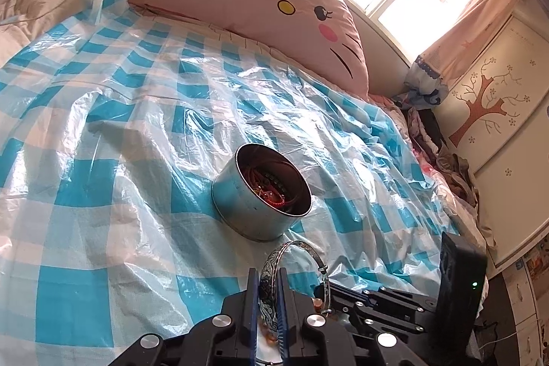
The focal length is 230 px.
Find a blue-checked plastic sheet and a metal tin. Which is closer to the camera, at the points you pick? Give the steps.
Blue-checked plastic sheet: pixel (98, 140), depth ≈ 18.5 cm
Metal tin: pixel (260, 222), depth ≈ 21.6 cm
Comparison: 18.5 < 21.6
Closer: blue-checked plastic sheet
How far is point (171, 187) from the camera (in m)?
0.197
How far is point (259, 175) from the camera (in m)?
0.273
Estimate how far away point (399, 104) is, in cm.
119.9
